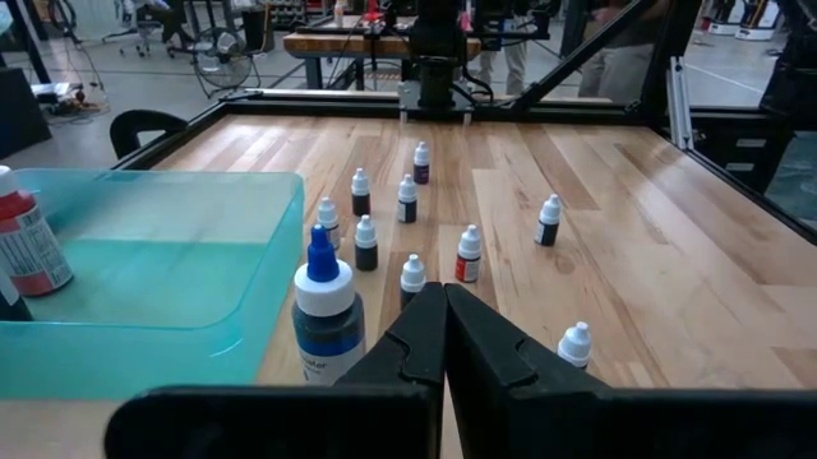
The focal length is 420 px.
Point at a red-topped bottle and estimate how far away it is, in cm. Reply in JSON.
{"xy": [35, 265], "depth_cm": 30.3}
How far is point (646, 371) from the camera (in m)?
0.270
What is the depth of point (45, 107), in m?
3.085
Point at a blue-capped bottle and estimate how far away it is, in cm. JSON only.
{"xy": [327, 311], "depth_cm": 18.4}
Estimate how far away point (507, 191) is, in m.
0.484
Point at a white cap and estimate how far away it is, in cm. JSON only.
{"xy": [575, 344], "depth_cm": 23.5}
